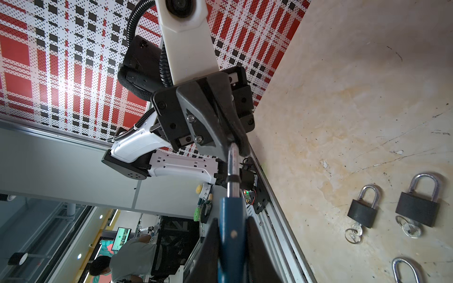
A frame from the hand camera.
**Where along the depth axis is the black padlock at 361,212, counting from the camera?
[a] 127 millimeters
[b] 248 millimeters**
b

